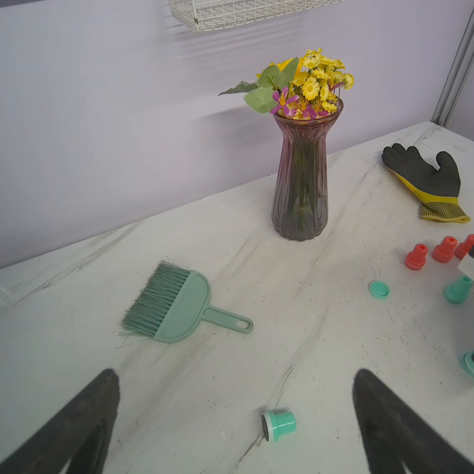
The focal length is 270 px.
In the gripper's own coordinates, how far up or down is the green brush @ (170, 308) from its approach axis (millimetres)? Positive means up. -196
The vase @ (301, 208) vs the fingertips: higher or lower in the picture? Higher
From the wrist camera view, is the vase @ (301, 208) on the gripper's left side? No
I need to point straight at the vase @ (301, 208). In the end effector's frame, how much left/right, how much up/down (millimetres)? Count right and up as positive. 106, -81
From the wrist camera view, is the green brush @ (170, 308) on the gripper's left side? Yes
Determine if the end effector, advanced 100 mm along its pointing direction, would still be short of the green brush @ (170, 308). Yes
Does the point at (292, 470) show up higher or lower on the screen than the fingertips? Lower
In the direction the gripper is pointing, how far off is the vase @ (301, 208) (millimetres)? 359
